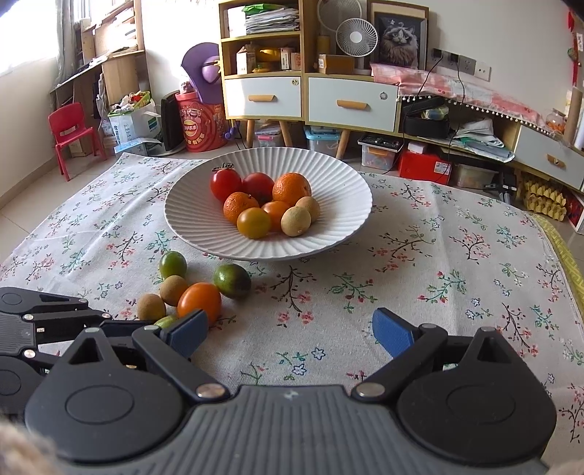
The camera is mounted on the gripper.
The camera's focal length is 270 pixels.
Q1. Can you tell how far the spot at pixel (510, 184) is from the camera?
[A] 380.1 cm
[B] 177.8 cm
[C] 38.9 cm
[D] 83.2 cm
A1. [D]

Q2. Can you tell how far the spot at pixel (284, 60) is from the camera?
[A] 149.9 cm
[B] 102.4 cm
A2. [B]

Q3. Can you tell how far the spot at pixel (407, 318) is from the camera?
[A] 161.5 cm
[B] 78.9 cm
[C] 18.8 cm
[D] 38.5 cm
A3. [C]

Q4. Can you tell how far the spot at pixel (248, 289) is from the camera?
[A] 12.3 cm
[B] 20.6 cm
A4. [B]

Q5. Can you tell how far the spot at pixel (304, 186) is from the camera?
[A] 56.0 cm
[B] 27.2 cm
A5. [B]

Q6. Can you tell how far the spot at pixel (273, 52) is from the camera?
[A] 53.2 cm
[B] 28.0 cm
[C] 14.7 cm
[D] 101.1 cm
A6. [D]

